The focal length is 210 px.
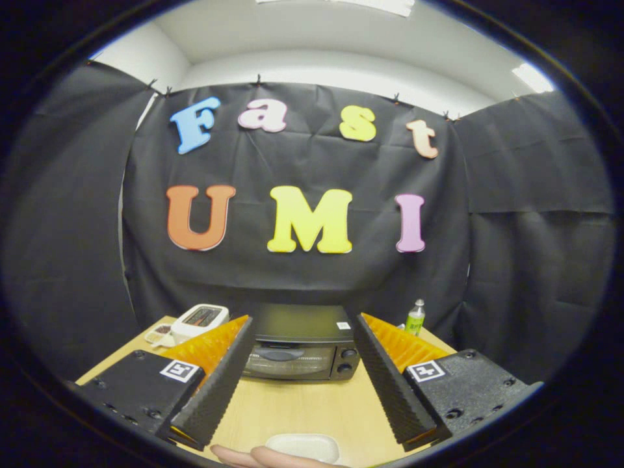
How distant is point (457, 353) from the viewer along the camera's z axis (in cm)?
6.6

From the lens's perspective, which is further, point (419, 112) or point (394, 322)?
point (419, 112)

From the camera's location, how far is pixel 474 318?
0.80 m

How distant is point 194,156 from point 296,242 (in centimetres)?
64.6

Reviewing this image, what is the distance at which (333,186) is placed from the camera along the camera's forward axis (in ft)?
2.91

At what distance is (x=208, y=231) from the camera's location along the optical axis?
0.78 meters

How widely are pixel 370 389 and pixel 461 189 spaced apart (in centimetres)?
116.4

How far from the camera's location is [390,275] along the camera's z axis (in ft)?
2.85

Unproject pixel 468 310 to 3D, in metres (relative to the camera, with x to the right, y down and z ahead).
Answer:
(0.867, 0.464, 0.857)

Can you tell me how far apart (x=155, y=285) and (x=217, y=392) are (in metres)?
0.94

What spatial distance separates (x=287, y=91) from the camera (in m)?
0.88

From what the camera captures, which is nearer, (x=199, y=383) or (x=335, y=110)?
(x=199, y=383)

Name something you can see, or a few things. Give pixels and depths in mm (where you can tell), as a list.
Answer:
- green bottle [415, 318]: 592 mm
- wooden table [301, 409]
- black toaster oven [301, 343]: 391 mm
- small white dish [303, 446]
- white toaster [201, 319]: 485 mm

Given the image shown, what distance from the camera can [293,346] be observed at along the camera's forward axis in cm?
39.0

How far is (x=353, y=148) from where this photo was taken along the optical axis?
2.973 feet

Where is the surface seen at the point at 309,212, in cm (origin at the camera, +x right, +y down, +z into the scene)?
(-1.2, -9.8, 85.6)

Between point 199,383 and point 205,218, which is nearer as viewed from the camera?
point 199,383

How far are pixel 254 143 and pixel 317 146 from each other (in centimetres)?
28.1
